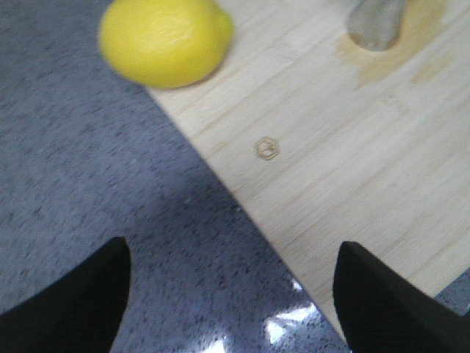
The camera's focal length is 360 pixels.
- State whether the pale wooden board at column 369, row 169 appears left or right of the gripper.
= right
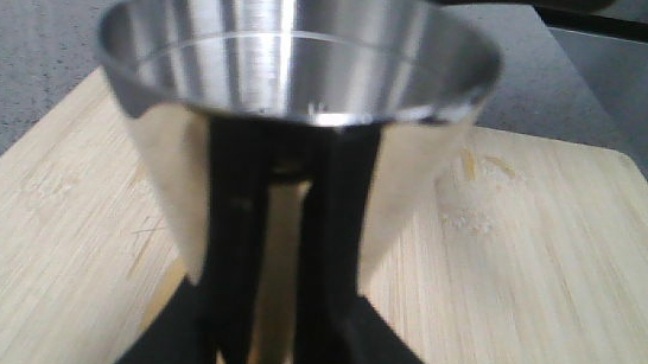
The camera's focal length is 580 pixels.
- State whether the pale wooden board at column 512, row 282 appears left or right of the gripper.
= right
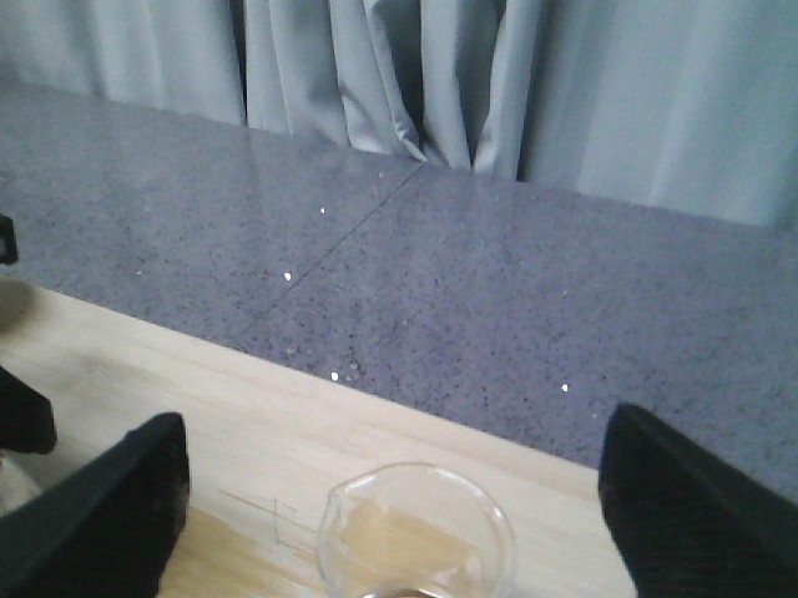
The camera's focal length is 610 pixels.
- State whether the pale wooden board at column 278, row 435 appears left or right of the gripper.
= left
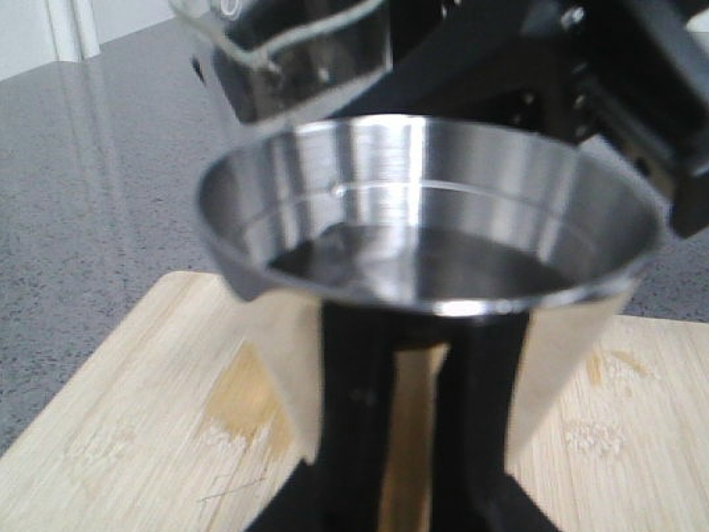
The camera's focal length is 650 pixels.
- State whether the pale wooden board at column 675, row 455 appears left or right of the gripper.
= right
